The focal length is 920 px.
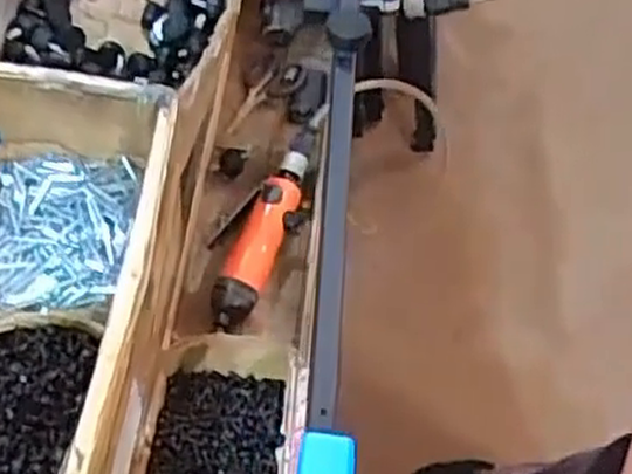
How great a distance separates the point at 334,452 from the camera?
18.67 inches

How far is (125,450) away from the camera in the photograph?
670 millimetres

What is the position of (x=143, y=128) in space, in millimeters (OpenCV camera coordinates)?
(-136, -86, 710)

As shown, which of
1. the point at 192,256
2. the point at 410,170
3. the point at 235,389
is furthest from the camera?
the point at 410,170

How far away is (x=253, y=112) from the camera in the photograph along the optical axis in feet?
3.145

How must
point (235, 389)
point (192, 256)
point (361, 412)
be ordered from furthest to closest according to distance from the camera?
1. point (361, 412)
2. point (192, 256)
3. point (235, 389)

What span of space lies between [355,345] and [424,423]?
0.177 meters

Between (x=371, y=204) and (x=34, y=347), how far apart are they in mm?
929

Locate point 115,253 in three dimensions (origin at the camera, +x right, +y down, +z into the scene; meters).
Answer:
(-0.159, 0.013, 0.718)

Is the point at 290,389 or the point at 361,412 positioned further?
the point at 361,412

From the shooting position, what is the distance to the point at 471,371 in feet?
5.321

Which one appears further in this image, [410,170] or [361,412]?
[410,170]

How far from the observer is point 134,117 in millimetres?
702

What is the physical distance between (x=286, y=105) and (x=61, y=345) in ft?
1.312

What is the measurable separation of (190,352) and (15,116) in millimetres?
239

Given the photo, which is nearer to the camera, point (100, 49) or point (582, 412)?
point (100, 49)

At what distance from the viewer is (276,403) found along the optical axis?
0.742 metres

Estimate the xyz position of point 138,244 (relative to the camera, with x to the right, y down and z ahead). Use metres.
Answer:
(-0.120, 0.005, 0.614)

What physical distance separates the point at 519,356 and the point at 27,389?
1.142 metres

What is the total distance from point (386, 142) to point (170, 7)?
0.875m

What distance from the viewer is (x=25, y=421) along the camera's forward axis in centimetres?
65.3

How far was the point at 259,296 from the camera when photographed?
0.816 m

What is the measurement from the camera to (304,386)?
69.0 cm
